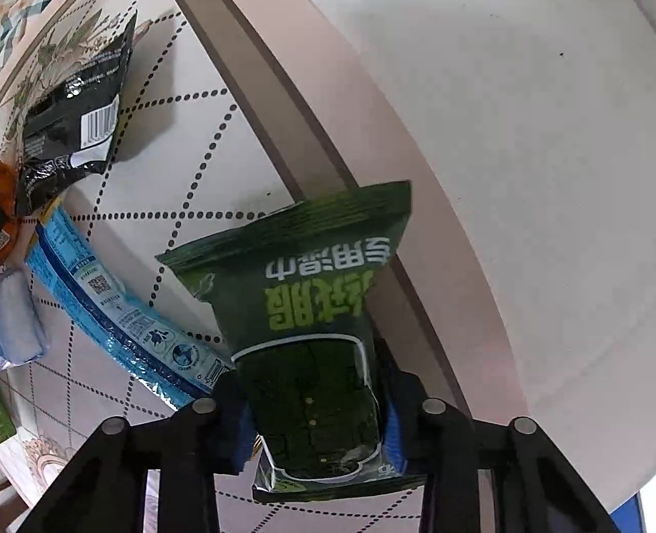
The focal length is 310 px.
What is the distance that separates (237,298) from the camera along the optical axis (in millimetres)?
81

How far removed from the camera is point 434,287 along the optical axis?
0.364 ft

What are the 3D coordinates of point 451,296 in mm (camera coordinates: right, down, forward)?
(46, 11, 111)

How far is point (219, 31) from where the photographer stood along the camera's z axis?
0.103 m

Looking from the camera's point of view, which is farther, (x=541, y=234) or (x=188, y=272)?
(x=541, y=234)

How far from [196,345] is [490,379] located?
12.7 centimetres

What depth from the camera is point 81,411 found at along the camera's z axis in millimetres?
153

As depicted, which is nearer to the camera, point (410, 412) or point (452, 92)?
point (410, 412)

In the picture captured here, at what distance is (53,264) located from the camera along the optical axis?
0.112 metres

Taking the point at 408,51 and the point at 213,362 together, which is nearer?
the point at 408,51

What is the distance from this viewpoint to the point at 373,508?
13.4 cm

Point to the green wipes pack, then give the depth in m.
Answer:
(305, 307), 0.081 m

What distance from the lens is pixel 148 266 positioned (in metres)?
0.124

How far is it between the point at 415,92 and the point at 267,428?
0.406 feet

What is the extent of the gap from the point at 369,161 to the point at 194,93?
8.0 centimetres

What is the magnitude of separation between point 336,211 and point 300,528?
18.9 cm

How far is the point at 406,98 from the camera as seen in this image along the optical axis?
10.1 centimetres

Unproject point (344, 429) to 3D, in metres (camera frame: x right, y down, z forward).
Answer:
(0.005, 0.047, 0.082)
